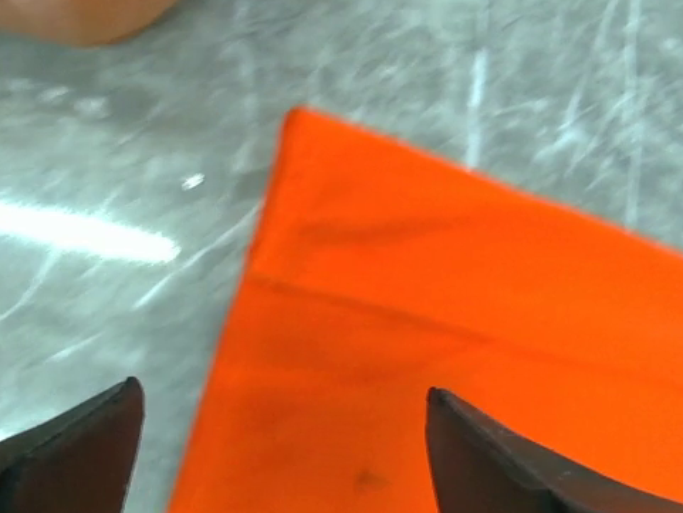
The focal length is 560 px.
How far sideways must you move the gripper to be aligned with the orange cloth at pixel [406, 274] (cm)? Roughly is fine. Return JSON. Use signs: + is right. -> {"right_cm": 6}
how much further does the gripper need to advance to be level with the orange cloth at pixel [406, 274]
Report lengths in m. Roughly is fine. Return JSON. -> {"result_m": 0.13}
